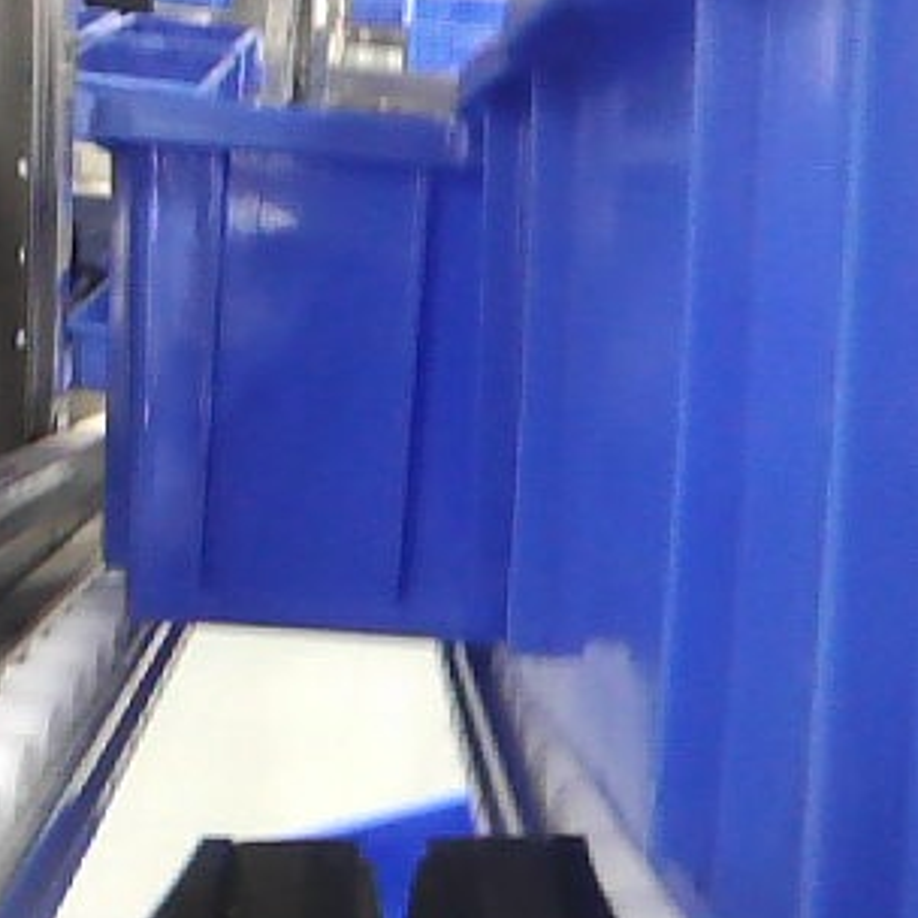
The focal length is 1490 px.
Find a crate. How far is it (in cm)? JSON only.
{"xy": [297, 354], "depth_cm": 50.5}
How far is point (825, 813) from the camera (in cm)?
20.2
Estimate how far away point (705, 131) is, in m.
0.241
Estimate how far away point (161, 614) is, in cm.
52.5
